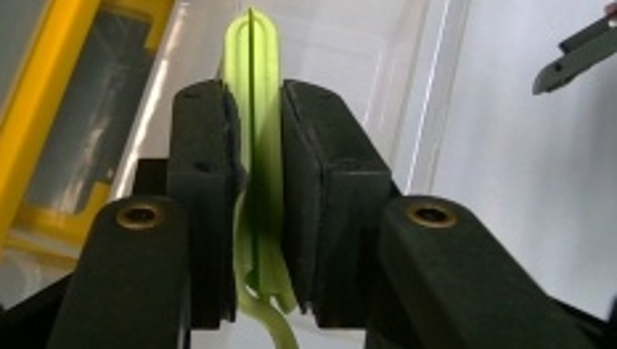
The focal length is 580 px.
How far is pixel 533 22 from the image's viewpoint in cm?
36.9

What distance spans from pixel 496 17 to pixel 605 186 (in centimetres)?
11.6

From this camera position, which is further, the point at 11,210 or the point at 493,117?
the point at 493,117

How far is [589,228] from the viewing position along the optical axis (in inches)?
13.55

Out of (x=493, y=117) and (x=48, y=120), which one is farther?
(x=493, y=117)

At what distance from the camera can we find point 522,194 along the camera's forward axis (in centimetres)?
34.8

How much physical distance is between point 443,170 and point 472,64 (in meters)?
0.069

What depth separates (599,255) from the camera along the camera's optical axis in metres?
0.342

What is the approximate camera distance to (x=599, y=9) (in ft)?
1.218

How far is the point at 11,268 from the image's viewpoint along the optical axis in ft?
0.469

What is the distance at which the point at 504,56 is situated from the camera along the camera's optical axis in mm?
365

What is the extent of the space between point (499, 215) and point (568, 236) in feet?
0.119

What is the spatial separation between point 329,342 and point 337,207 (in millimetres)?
266

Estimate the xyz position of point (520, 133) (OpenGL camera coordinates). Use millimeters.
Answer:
(120, 25, -356)

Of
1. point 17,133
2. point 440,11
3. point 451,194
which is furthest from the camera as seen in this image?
point 451,194

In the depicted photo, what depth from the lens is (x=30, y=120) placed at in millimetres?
138

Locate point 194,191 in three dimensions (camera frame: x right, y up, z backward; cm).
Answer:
(-1.6, -0.2, -7.7)

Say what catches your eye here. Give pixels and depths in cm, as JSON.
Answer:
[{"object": "green strip", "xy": [255, 96], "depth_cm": 9.8}]
